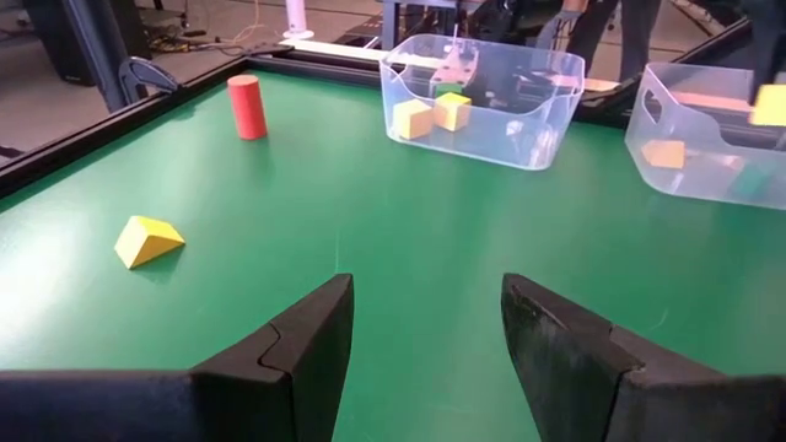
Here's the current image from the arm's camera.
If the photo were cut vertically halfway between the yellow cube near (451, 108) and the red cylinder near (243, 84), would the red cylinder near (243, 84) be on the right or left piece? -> Left.
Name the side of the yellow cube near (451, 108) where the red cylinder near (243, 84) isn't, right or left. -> Right.
